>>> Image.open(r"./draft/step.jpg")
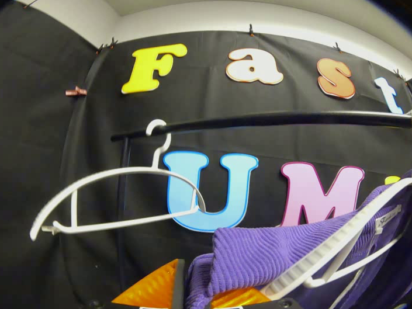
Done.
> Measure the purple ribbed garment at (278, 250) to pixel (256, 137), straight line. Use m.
0.546 m.
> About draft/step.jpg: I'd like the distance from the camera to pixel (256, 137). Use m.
0.623 m.
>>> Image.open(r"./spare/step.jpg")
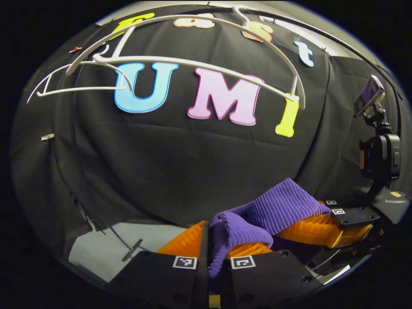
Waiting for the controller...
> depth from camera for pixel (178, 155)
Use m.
0.696 m.
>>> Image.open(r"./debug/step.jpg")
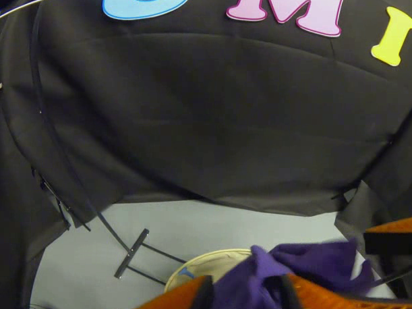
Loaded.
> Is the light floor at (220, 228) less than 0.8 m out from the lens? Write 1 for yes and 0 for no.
0
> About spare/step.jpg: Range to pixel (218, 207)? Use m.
0.907 m.
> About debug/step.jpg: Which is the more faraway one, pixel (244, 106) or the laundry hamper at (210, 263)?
Pixel (244, 106).
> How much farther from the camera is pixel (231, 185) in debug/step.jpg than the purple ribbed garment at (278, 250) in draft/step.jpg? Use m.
0.860 m.
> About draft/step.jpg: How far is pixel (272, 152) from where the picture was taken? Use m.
0.606 m.
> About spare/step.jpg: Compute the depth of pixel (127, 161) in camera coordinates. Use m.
0.663 m.
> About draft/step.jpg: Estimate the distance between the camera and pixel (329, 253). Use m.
0.099 m.
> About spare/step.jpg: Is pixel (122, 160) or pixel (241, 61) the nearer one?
Pixel (241, 61).
